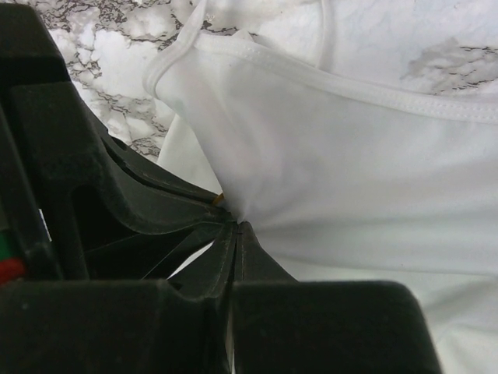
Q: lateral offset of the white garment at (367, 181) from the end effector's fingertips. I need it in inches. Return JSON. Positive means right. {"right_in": 2.4}
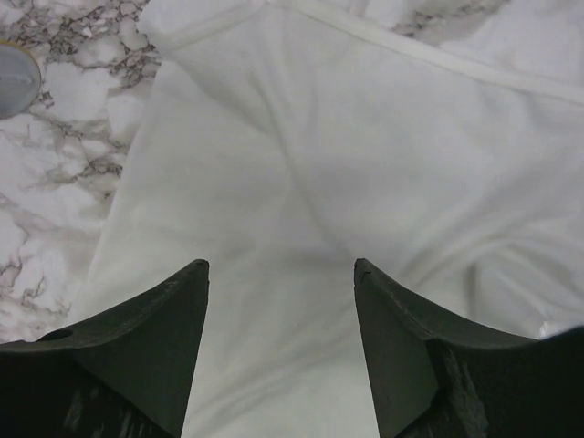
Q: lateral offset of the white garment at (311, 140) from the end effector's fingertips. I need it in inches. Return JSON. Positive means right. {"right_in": 0.7}
